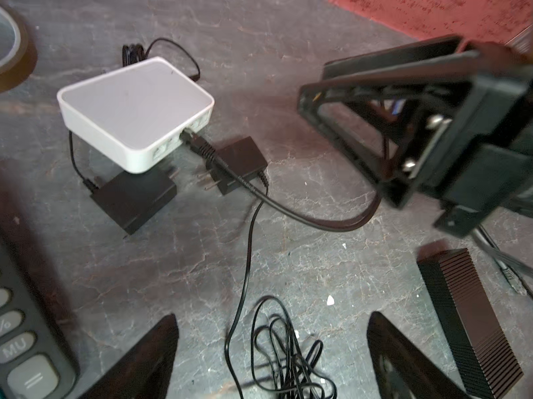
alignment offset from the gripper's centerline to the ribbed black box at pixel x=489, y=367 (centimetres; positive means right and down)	[24, 18]
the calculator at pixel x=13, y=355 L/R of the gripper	left
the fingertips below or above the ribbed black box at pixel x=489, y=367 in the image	above
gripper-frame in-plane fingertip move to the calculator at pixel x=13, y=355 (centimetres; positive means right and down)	[-15, 5]
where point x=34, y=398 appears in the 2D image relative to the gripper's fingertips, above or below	below
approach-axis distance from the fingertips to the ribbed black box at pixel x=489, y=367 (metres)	0.08
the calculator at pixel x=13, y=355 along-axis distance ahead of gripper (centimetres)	2
